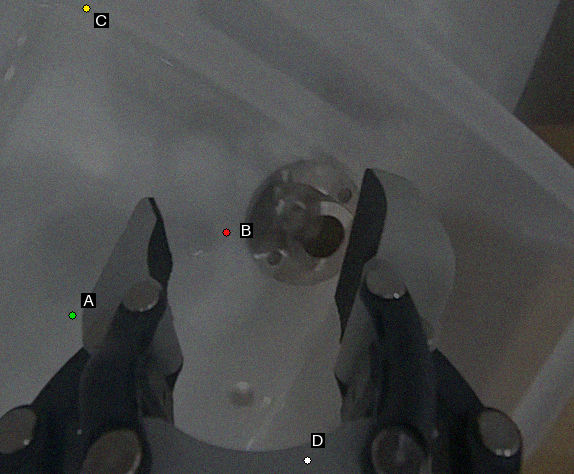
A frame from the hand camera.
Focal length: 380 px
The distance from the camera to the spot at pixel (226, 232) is 7in.
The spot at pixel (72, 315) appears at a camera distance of 7in.
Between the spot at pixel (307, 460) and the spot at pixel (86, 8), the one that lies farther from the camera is the spot at pixel (86, 8).
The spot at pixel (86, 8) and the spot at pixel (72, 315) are 5in apart.
